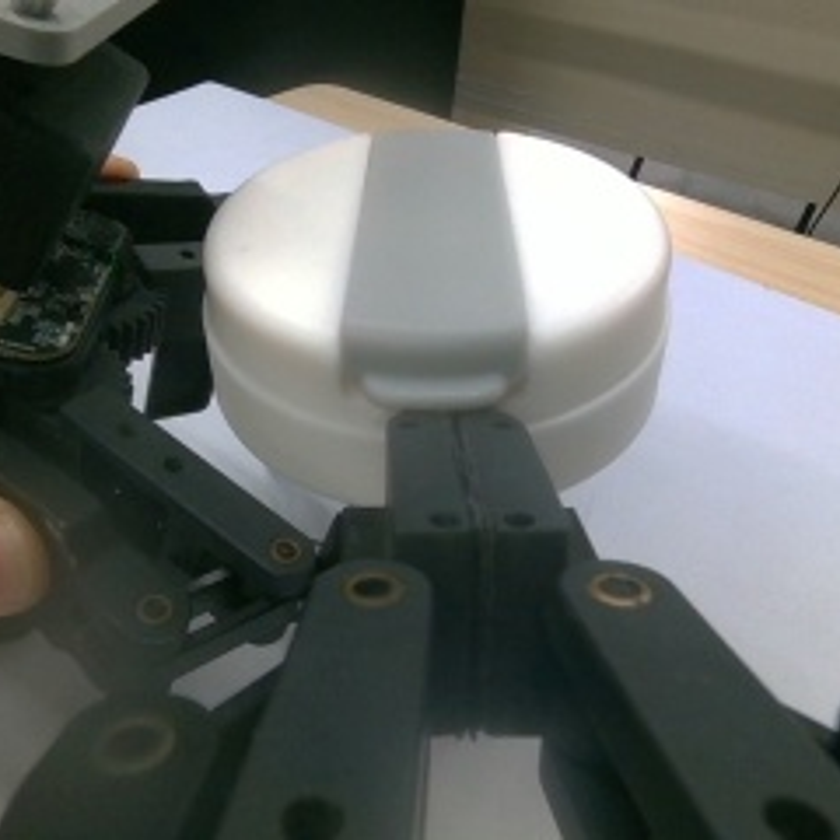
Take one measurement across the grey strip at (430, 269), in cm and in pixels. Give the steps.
True span ≈ 2.2 cm
Opposite edges: (351, 269), (519, 269)
Span in the image = 519 - 351 = 168 px
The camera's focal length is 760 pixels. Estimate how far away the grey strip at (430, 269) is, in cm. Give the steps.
Distance = focal length * true span / span in the image = 760 * 2.2 / 168 = 10.0 cm
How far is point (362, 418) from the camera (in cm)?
9.6
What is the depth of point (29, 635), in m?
0.201
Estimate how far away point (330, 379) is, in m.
0.093
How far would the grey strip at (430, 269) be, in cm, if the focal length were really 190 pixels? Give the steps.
Distance = focal length * true span / span in the image = 190 * 2.2 / 168 = 2.5 cm
